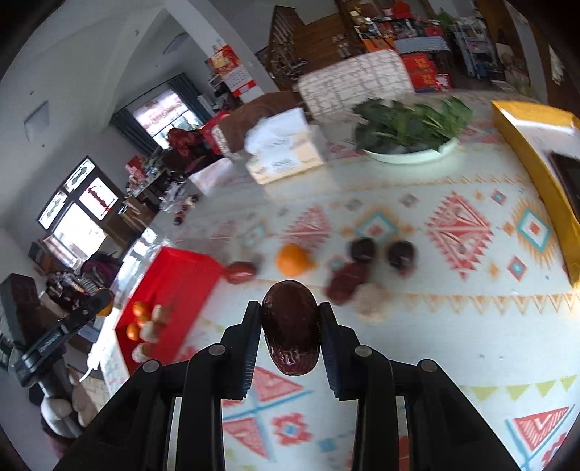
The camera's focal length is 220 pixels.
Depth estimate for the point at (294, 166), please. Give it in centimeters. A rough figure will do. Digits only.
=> 38
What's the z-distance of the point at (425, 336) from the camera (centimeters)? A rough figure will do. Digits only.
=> 14
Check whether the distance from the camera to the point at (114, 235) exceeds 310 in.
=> Nope.
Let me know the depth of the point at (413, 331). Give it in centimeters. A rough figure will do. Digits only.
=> 14
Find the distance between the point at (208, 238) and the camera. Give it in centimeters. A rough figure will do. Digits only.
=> 43
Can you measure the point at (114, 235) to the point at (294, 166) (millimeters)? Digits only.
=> 5161
